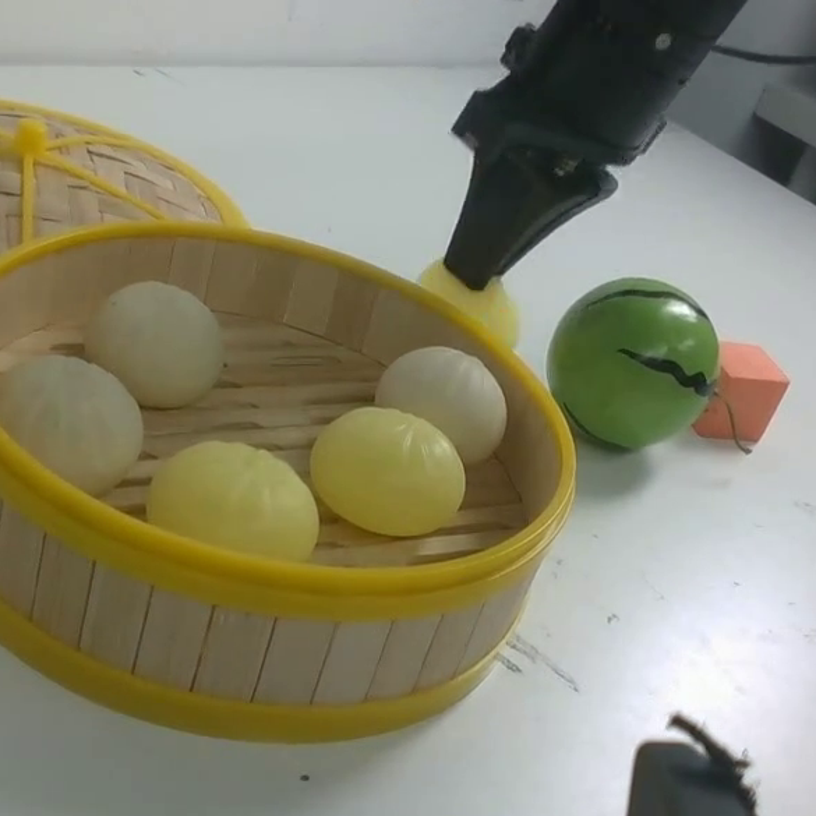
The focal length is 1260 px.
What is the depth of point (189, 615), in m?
0.356
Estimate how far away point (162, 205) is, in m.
0.609
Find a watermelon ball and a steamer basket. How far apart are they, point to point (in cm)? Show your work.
Watermelon ball: at (635, 339), depth ≈ 54.2 cm
Steamer basket: at (237, 646), depth ≈ 36.3 cm
Gap across the image ≈ 19.6 cm
Depth gap = 54.2 - 36.3 = 17.9 cm
Straight-line distance = √(gap across the image² + depth gap²) = √(19.6² + 17.9²) = 26.5 cm
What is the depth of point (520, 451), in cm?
47.6
